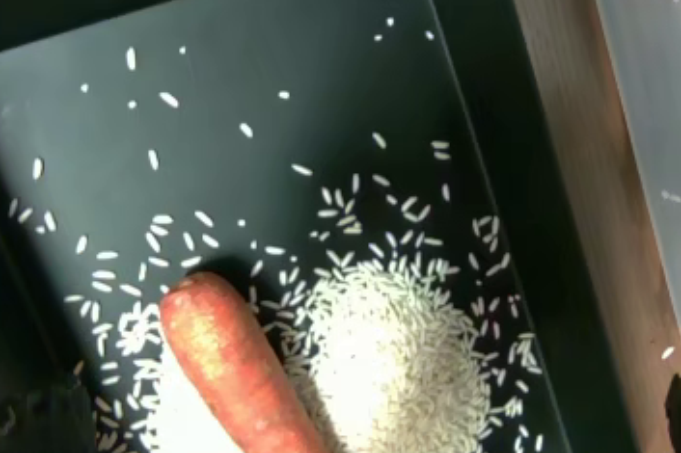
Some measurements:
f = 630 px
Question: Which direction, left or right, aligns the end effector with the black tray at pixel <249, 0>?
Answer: Left.

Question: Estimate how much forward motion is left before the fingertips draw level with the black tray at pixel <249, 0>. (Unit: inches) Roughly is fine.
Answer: About 6 inches.

